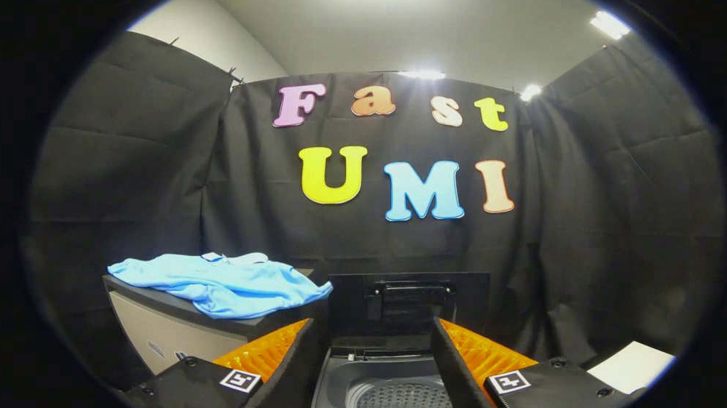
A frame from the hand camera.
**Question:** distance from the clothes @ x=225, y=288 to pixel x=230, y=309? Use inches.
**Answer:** That's roughly 2.1 inches.

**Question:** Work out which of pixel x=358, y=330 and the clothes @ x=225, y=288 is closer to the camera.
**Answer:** the clothes @ x=225, y=288

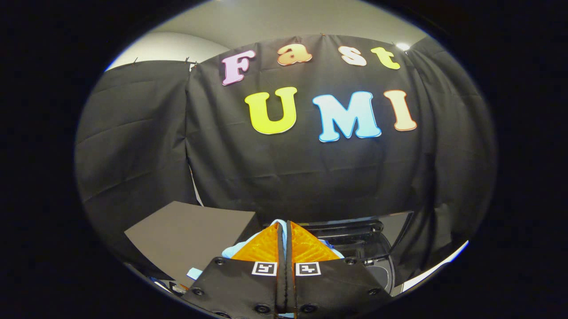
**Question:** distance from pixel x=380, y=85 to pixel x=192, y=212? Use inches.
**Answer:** That's roughly 45.1 inches.

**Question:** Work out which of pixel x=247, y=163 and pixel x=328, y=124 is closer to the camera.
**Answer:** pixel x=328, y=124

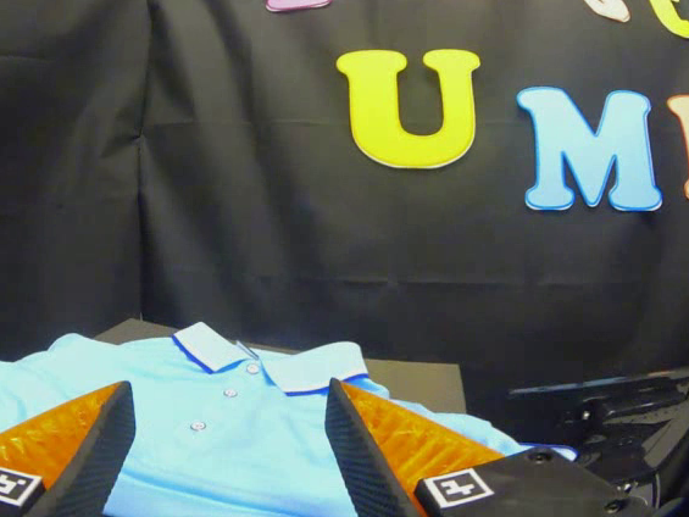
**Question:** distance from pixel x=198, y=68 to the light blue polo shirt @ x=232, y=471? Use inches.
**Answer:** That's roughly 37.0 inches.

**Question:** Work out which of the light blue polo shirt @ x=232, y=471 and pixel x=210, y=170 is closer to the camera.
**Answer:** the light blue polo shirt @ x=232, y=471

